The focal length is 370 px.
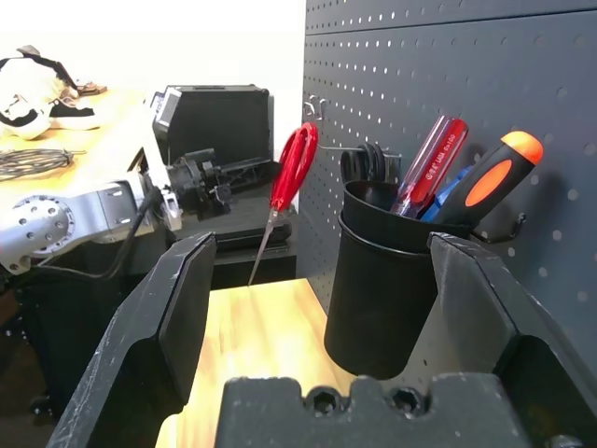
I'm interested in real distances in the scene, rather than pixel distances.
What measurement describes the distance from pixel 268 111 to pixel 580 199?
1469mm

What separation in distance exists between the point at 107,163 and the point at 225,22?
1068 mm

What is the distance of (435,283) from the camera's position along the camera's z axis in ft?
0.718

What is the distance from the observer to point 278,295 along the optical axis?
2.156 ft

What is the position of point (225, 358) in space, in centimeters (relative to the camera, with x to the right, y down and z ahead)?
(-9.9, 19.1, 51.8)

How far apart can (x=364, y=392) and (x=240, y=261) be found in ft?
2.998

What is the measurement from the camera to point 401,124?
1.146 ft

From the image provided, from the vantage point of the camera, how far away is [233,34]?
5.618 ft

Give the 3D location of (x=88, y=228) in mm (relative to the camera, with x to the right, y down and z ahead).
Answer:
(-172, 4, 304)

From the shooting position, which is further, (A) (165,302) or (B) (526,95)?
(B) (526,95)

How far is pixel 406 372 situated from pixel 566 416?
0.339m

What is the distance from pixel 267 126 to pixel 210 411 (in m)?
1.295

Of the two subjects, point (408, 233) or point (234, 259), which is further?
point (234, 259)

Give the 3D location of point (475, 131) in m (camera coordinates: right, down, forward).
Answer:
(0.127, -0.065, 0.260)

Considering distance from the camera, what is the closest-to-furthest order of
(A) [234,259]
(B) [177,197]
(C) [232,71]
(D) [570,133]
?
(D) [570,133]
(B) [177,197]
(A) [234,259]
(C) [232,71]

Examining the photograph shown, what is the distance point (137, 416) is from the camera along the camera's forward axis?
0.074 metres

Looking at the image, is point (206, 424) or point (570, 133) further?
point (206, 424)

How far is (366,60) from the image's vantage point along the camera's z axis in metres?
0.410

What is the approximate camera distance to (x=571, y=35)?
191 millimetres

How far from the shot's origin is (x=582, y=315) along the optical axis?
196 mm

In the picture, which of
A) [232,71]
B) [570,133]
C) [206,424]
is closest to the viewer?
[570,133]

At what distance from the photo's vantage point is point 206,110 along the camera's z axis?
146.0cm

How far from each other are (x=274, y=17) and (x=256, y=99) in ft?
1.608
